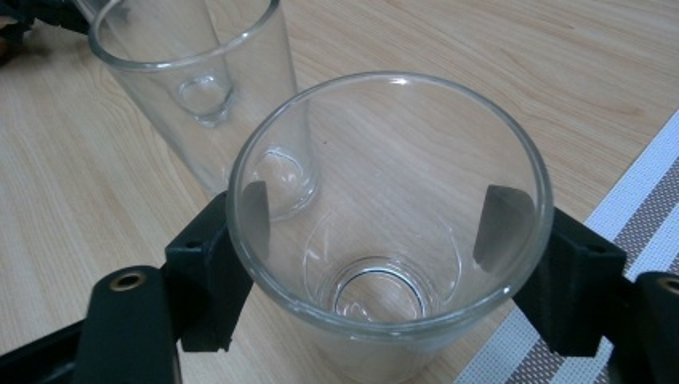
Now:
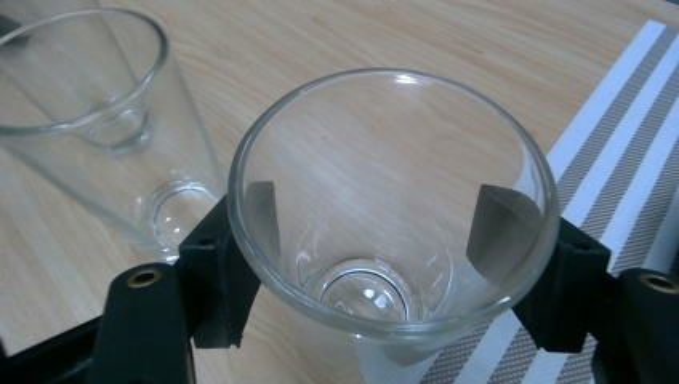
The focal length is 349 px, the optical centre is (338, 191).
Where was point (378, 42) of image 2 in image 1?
[455, 20]
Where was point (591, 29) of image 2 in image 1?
out of view
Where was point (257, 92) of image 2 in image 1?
[331, 69]
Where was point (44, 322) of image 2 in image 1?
hidden
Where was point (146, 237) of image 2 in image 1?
hidden
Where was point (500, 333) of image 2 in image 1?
hidden
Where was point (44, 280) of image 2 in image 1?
[135, 239]
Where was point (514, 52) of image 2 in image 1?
[611, 26]
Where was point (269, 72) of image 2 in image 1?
[343, 51]
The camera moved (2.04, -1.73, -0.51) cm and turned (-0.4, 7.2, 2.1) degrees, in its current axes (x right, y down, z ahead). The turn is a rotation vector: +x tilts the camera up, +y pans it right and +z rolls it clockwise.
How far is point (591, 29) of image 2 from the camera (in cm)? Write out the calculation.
In image 1: out of view, so can't triangulate
Depth ≈ 31.0 cm
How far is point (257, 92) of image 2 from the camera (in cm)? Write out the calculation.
In image 1: (331, 69)
Lens distortion: small
Corrected for the turn = (331, 69) rotated by (0.4, -7.2, -2.1) degrees = (282, 66)
Shift in y = 66 − 92 = -26 px
Pixels from centre = 66 − 191 = -125 px
Depth = (focal length × move down − pixels from centre × move ahead) ÷ shift = (349 × (-1.73) − (-125) × (-0.51)) ÷ (-26) = (-603.77 − 63.75) ÷ (-26) = -667.52 ÷ (-26) = 25.7 cm
